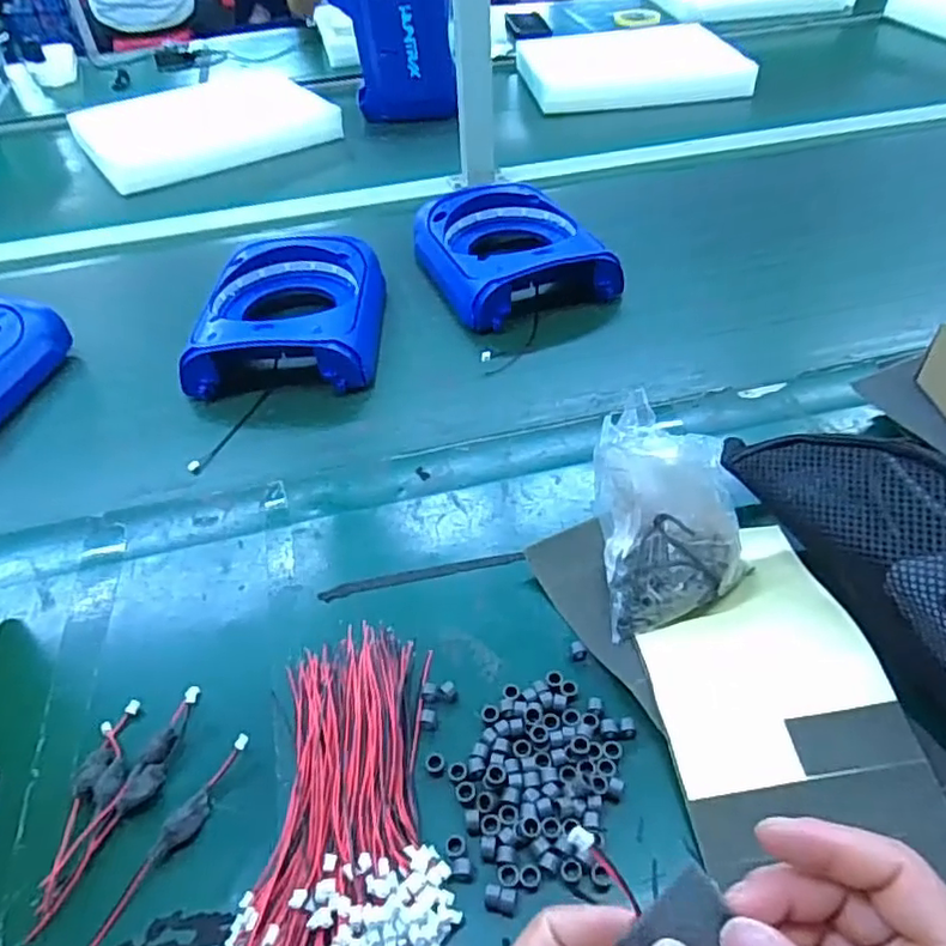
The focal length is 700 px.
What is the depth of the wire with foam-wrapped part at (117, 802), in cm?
37.6
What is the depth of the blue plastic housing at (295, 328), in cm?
70.0
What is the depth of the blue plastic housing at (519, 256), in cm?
77.0
